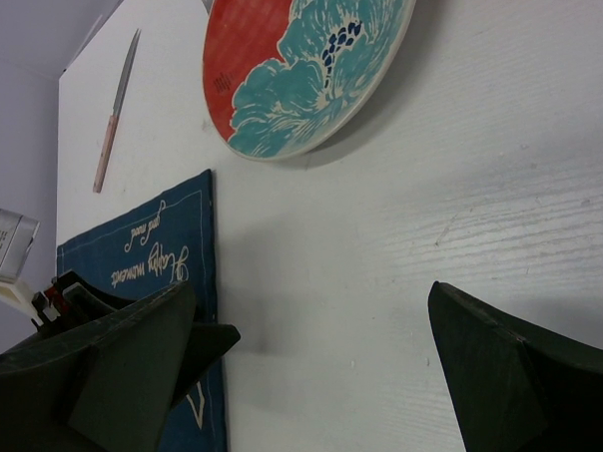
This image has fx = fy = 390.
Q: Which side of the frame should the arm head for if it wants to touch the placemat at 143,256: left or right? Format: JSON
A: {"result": "left"}
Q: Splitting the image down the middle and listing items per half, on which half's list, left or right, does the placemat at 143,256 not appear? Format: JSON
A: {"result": "right"}
